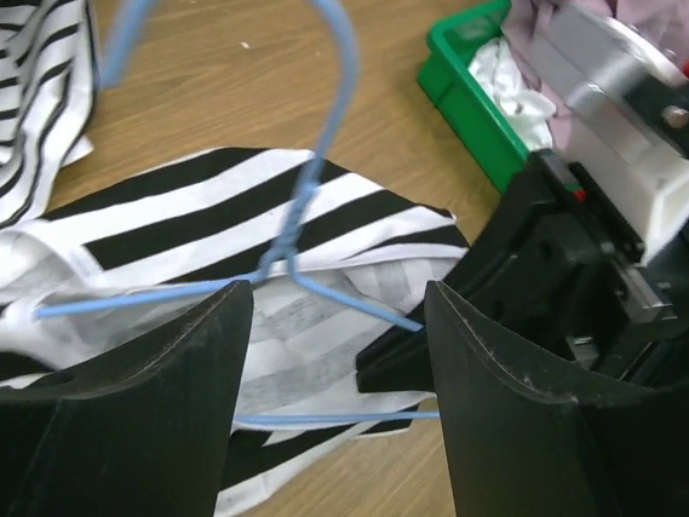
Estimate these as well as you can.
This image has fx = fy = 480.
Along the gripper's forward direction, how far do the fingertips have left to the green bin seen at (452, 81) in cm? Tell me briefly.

28.5 centimetres ahead.

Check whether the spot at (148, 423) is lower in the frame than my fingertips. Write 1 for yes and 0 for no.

1.

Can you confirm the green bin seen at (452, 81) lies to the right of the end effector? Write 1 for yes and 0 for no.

1

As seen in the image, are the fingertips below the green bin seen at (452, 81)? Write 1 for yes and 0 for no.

1.

